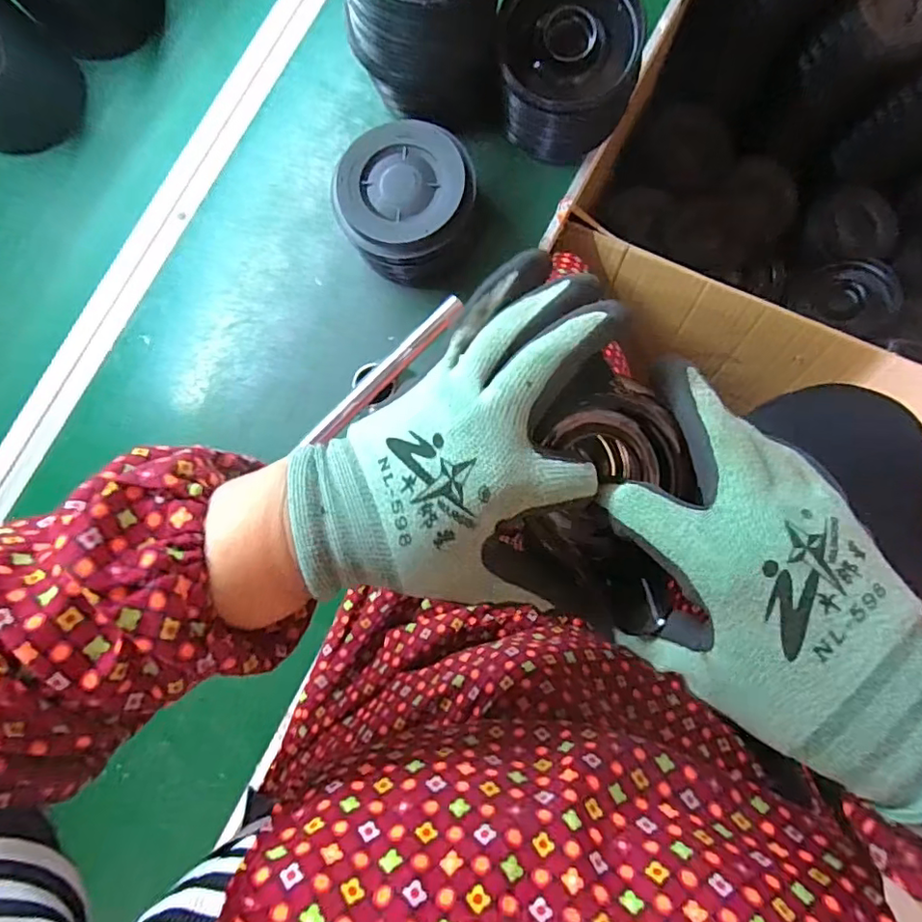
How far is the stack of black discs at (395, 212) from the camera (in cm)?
51.7
